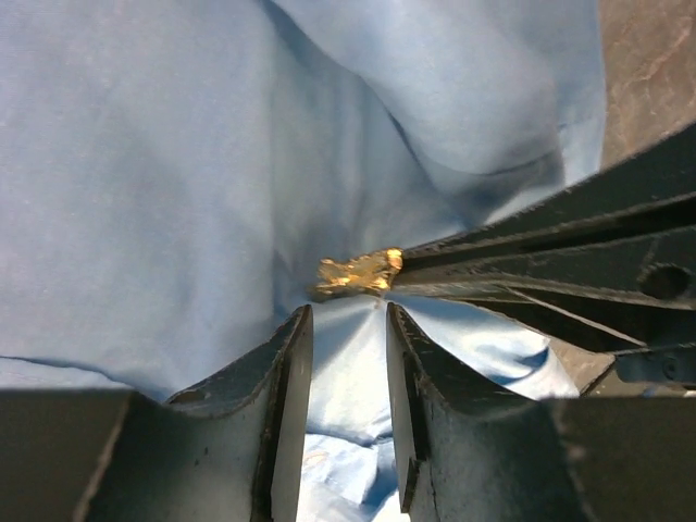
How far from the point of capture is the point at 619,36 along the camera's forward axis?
0.186 metres

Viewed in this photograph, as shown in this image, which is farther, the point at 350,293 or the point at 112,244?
the point at 350,293

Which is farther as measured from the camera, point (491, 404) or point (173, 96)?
point (173, 96)

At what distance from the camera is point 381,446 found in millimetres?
203

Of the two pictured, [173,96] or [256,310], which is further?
[256,310]

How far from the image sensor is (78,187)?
11.6cm

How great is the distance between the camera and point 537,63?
14.2 cm

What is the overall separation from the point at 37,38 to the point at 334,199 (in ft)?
0.294

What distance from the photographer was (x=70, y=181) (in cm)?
11.5

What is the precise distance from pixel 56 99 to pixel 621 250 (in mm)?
146

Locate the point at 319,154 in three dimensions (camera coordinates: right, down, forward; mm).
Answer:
(-11, -35, 138)

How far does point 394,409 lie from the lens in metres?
0.118

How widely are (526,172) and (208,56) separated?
11.1 centimetres

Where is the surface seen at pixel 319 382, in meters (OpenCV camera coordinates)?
(-0.014, 0.048, 0.172)

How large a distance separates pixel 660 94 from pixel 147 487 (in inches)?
10.52

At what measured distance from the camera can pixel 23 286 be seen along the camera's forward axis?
0.120 m

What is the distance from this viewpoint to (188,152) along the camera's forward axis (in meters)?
0.124

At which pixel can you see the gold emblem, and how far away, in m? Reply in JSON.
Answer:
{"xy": [359, 272], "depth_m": 0.145}
